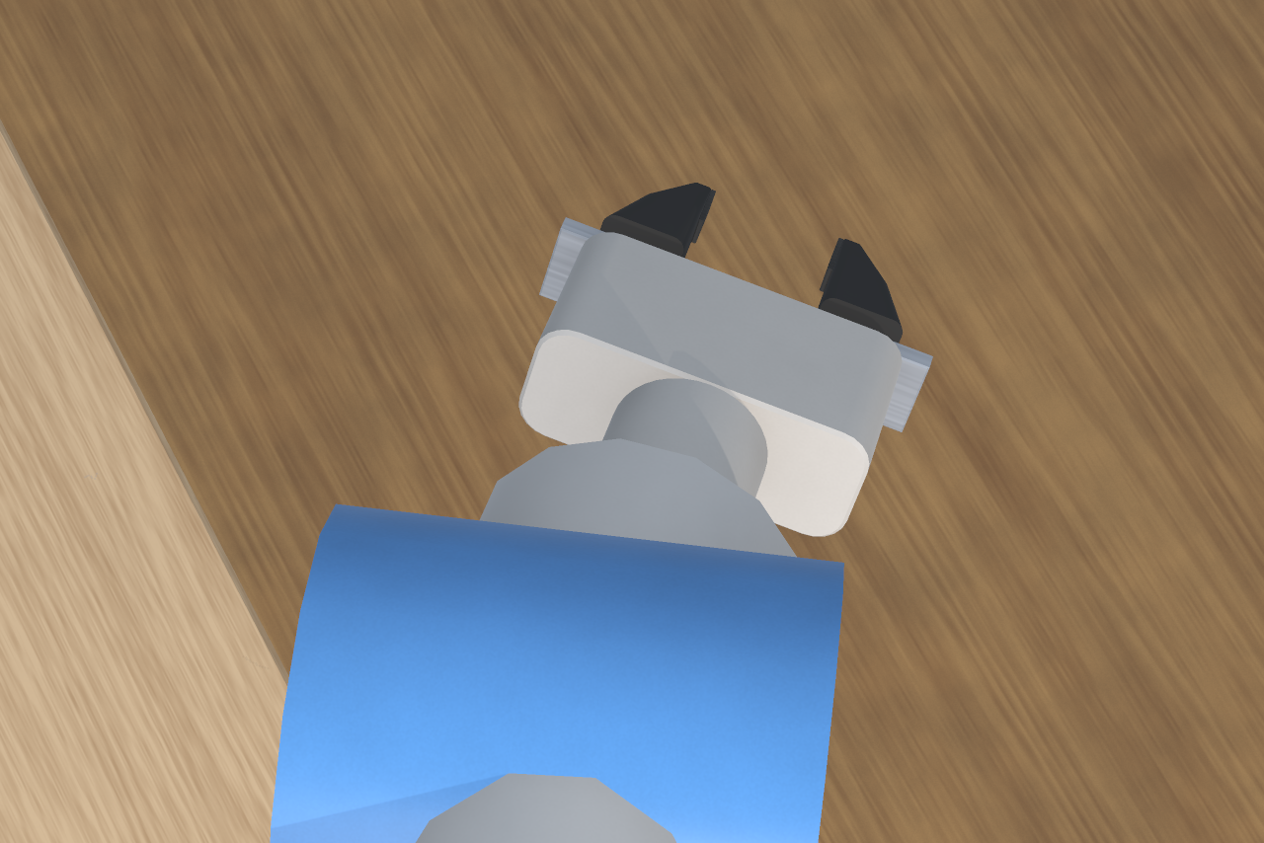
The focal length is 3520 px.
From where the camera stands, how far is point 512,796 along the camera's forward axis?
29.32 inches

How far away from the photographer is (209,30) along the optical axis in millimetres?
2045

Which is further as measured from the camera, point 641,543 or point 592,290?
point 592,290

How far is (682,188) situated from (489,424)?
0.991m

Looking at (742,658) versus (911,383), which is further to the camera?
(911,383)

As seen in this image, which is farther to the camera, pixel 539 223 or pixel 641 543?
pixel 539 223

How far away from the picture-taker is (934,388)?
1.957 meters

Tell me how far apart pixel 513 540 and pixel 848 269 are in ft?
0.624

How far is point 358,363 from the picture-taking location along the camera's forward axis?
6.429ft

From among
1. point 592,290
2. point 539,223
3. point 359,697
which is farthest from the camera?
point 539,223

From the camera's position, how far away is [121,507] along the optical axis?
3.510 ft

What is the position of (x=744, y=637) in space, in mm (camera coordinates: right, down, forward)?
(24, 47, 762)

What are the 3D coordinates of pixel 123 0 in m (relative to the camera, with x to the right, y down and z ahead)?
(-0.296, -0.245, 2.052)

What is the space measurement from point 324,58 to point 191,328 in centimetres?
18.6

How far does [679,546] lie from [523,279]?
1.192m

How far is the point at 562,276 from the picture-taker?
36.87 inches

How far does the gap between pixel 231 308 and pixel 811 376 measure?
1108mm

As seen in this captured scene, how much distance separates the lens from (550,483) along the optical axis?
824mm

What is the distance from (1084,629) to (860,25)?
39.0 cm

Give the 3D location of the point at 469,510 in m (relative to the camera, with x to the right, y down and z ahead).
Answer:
(-0.089, 0.049, 1.925)

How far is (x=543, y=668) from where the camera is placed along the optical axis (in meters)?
0.755

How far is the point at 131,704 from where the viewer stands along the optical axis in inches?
41.13

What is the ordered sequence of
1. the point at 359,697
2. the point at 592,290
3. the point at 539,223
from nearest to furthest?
the point at 359,697 → the point at 592,290 → the point at 539,223
